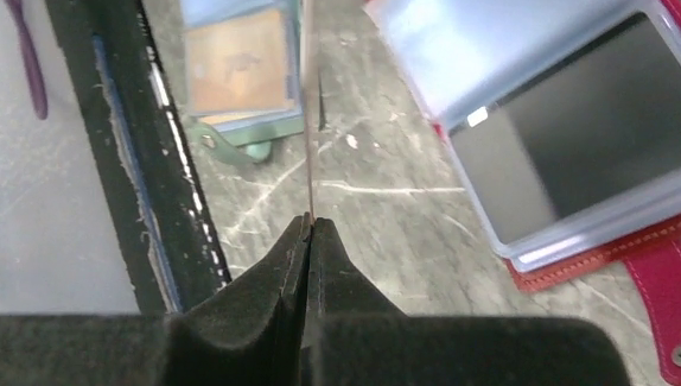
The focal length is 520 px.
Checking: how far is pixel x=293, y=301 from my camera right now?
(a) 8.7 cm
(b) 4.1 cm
(a)
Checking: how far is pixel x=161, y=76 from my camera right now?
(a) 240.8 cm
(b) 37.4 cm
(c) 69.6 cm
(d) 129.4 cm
(b)
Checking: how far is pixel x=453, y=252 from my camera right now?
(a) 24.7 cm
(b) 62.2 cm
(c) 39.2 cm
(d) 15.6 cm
(a)
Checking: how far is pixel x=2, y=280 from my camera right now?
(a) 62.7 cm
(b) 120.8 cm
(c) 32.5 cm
(a)
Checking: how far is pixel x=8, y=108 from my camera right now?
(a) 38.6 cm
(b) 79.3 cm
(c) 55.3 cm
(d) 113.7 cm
(c)
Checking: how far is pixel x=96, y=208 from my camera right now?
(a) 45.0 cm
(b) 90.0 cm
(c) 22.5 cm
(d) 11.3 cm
(a)
